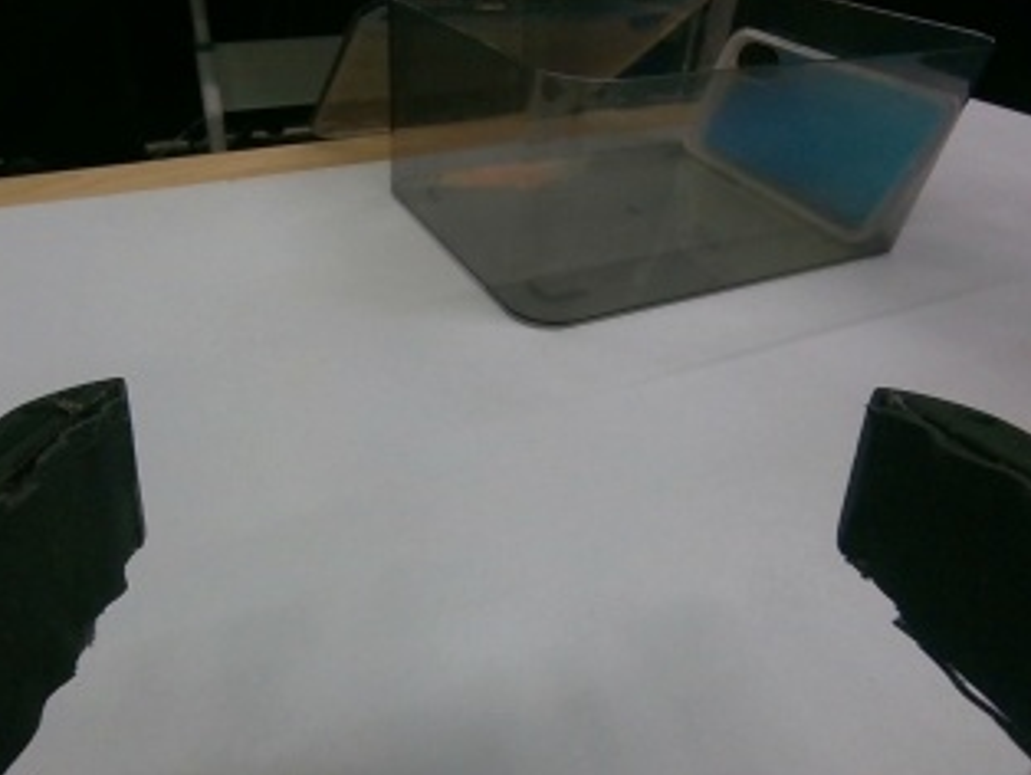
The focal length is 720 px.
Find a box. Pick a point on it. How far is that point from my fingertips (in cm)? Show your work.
Where the fingertips would meet: pixel (484, 432), depth ≈ 11.4 cm
Box: pixel (668, 146), depth ≈ 26.1 cm
Ahead = object depth - fingertip depth = 26.1 - 11.4 = 14.7 cm
Right of the fingertips ≈ 8.0 cm
Down from the fingertips ≈ -9.5 cm
Distance = √(ahead² + right² + down²) = √(14.7² + 8.0² + (-9.5)²) = 19.2 cm
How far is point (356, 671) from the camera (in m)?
0.17
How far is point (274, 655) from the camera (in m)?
0.18
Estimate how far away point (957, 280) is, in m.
0.34
